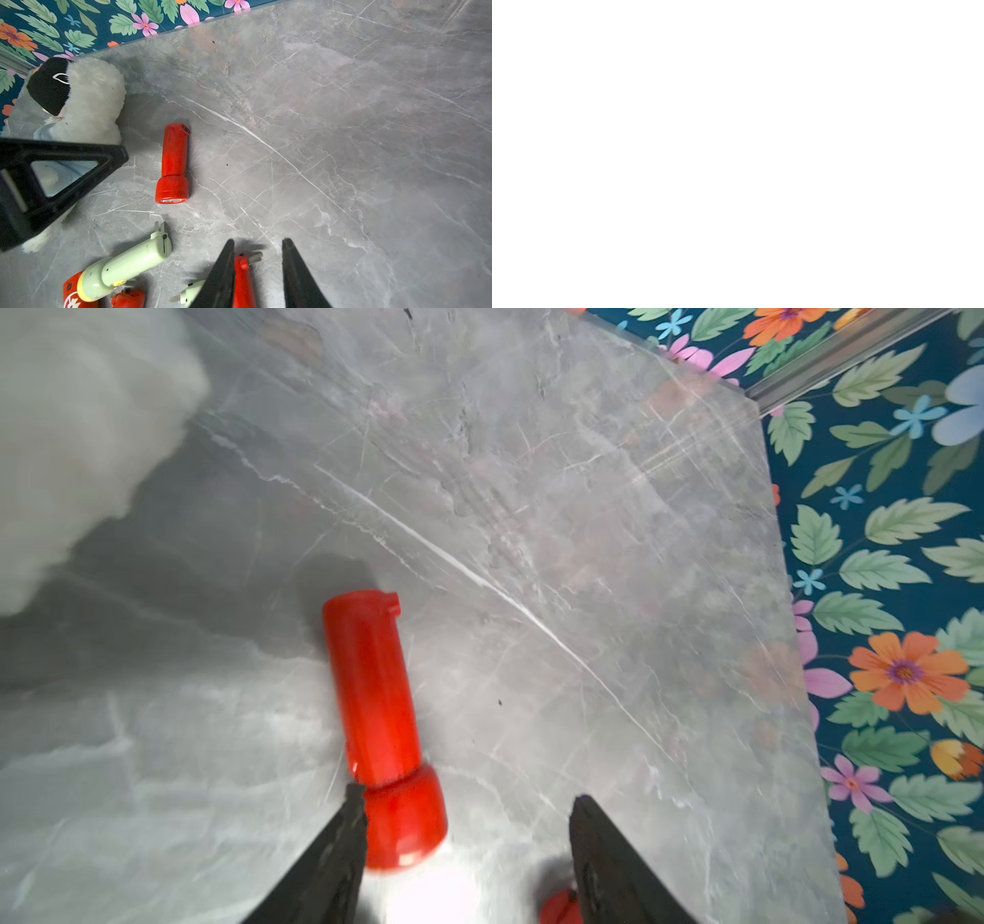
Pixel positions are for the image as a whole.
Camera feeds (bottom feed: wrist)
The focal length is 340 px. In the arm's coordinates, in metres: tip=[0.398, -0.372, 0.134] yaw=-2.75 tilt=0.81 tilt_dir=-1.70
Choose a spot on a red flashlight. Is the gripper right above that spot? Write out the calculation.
Red flashlight: pixel (372, 692)
Spot straight below the gripper: (402, 766)
Offset right in the image ≈ -0.015 m
Offset up in the image ≈ 0.031 m
Image right, in the arm's axes = (cos(yaw), sin(yaw)) = (cos(-2.75), sin(-2.75)) = (-0.924, -0.382)
Image up, in the arm's axes = (-sin(yaw), cos(yaw)) = (0.382, -0.924)
Move = offset right × image right + offset up × image up = -0.015 × (-0.924, -0.382) + 0.031 × (0.382, -0.924) = (0.026, -0.023) m
New position = tip + move = (0.398, -0.372) + (0.026, -0.023) = (0.424, -0.395) m
Length of the move = √(0.026² + (-0.023)²) = 0.035 m
Lined up (within 0.02 m)? 0.035 ≥ 0.02, so no
